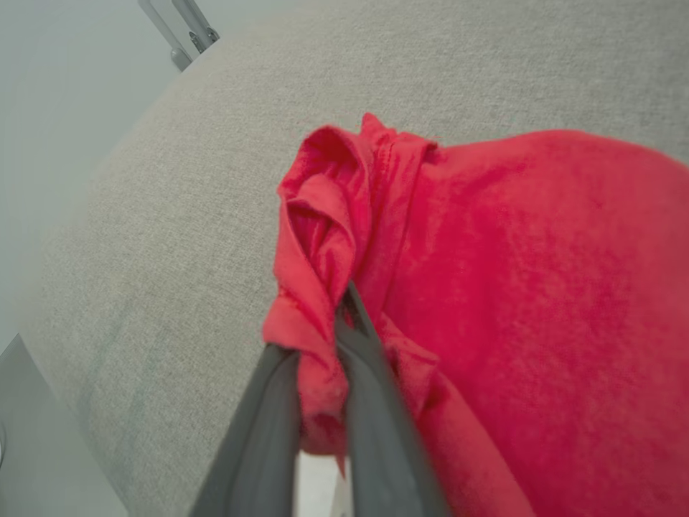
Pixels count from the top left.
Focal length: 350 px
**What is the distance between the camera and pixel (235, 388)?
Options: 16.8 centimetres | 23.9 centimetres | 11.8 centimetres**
16.8 centimetres

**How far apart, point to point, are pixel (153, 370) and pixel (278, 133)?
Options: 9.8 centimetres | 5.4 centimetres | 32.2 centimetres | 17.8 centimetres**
17.8 centimetres

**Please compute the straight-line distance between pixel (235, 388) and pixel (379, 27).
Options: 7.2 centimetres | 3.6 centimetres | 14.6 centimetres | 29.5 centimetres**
29.5 centimetres

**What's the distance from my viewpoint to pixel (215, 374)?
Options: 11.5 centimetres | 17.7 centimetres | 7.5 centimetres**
17.7 centimetres

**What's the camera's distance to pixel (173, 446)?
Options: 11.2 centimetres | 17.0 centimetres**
17.0 centimetres

